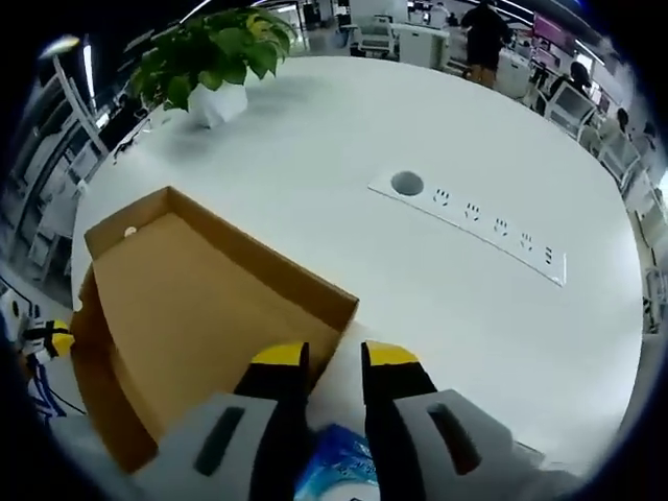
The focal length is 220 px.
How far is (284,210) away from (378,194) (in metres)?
0.112

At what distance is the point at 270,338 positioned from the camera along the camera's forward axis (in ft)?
0.527

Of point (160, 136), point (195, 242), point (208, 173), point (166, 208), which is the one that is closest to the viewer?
point (195, 242)

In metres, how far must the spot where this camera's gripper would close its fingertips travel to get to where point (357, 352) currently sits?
0.056

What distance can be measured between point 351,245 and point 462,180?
17.8 centimetres

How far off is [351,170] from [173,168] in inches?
15.06

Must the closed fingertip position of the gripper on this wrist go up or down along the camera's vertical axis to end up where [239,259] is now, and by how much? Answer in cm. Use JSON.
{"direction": "up", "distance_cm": 4.3}

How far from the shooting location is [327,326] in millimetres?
174

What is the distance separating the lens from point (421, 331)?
0.563 ft

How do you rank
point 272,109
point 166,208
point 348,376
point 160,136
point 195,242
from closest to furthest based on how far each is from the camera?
point 348,376 < point 195,242 < point 166,208 < point 272,109 < point 160,136

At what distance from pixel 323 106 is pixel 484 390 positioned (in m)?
0.502

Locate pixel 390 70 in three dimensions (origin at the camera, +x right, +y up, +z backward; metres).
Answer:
(0.167, 0.522, -0.479)

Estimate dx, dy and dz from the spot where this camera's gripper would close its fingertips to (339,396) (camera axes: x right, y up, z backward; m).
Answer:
(-0.007, -0.070, -0.026)

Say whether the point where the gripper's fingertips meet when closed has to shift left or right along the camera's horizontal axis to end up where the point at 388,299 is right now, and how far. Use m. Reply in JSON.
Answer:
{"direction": "right", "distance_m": 0.037}

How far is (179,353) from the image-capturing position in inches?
5.59

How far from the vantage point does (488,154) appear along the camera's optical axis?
0.879ft

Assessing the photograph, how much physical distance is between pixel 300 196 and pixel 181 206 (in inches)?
6.35

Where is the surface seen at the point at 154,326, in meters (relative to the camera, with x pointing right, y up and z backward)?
(-0.176, -0.078, -0.152)

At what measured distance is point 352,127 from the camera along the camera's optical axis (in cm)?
32.3

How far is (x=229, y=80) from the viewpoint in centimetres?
29.7

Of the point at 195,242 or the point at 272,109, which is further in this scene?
the point at 272,109

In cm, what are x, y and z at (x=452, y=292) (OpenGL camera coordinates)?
(11.1, -4.3, -18.3)

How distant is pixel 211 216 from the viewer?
7.86 inches

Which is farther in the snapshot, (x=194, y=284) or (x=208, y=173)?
(x=208, y=173)

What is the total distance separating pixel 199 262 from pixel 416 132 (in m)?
0.358

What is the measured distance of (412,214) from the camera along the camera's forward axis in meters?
0.229
